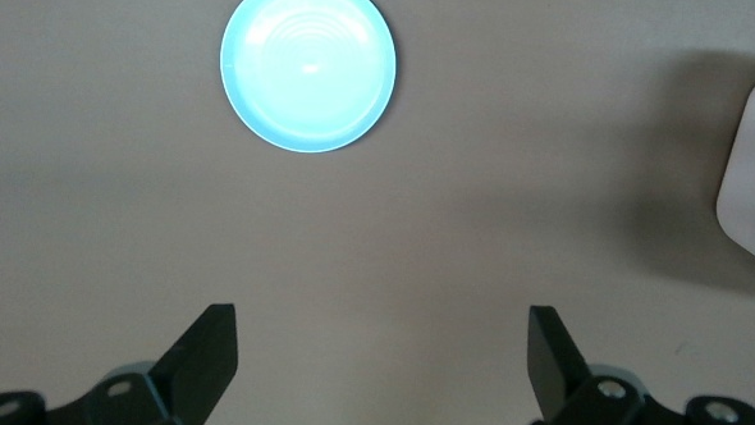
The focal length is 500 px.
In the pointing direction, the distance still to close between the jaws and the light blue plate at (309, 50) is fifteen inches.
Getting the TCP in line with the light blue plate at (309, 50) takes four inches left and five inches up.
